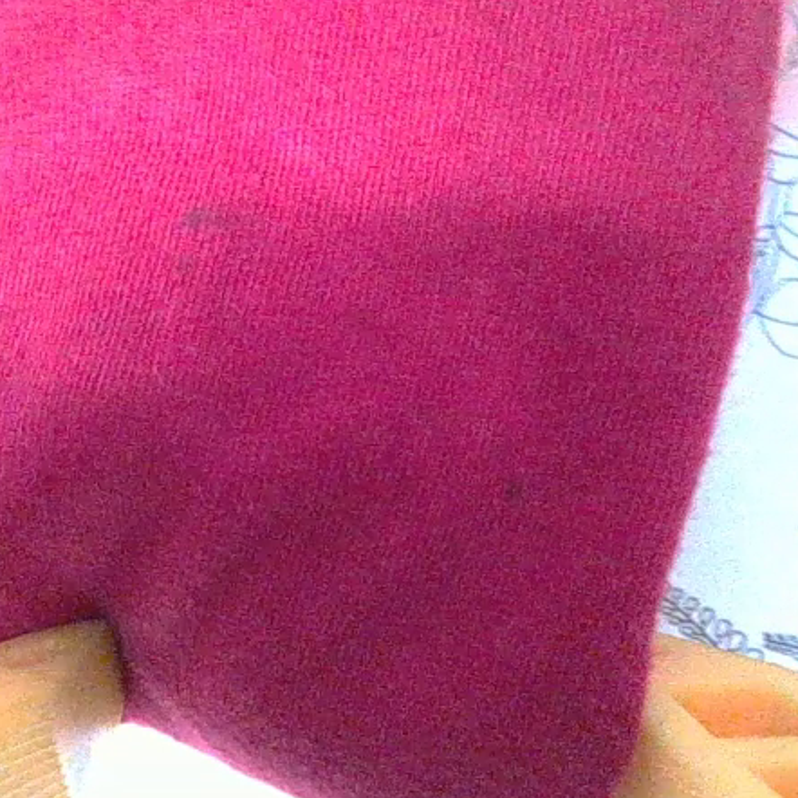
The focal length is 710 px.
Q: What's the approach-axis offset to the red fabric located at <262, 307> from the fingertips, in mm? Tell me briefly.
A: Approximately 15 millimetres.
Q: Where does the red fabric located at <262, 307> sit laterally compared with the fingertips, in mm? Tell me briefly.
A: Maybe 8 millimetres to the left.
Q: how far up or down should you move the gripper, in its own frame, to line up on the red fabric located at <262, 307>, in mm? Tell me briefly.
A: Just 42 millimetres up.
